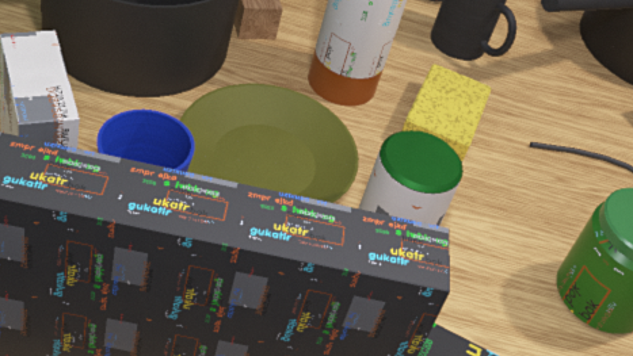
**how far the can at [414, 178] from the spot at [335, 232]**
about 0.183 m

**The can at [414, 178] — depth?**
about 0.785 m

**The spot at [435, 140] or the spot at [335, 232]: which one is nearer the camera?**
the spot at [335, 232]

**What depth would a depth sensor at the camera report for the spot at [155, 138]?**
about 0.799 m

**Tell me how far into the scene the spot at [107, 41] sits, measured from the camera.**
about 0.889 m

**From this vantage point, how far off is the spot at [140, 35]?**
about 0.882 m

